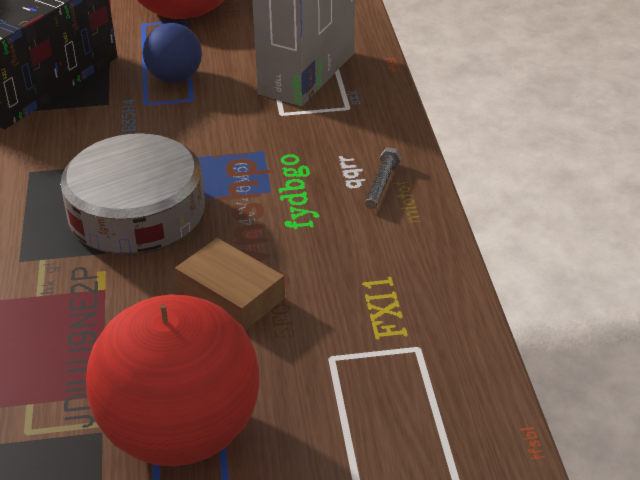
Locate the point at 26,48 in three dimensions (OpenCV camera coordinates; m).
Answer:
(-0.201, -0.131, 0.743)

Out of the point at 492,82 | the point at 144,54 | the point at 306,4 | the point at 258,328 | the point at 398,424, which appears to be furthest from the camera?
the point at 492,82

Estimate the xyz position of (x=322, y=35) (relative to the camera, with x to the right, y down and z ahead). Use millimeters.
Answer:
(2, -145, 766)

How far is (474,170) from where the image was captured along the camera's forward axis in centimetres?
192.0

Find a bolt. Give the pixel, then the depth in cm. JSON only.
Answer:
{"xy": [382, 176], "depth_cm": 69.1}

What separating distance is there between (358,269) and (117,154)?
0.17 metres

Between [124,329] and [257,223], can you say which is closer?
[124,329]

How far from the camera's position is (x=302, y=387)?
0.57m

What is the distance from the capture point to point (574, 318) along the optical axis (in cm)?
163.0

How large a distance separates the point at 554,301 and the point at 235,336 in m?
1.22

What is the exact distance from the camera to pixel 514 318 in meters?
1.63

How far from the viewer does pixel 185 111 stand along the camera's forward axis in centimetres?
76.9

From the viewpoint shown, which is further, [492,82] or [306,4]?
[492,82]

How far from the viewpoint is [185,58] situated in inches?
30.41

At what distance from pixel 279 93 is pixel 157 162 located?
0.14 m

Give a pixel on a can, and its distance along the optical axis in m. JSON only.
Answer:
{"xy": [133, 193], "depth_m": 0.638}

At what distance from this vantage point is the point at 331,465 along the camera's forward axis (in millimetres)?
527

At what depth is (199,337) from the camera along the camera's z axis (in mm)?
492

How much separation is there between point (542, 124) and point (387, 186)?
1.39 m
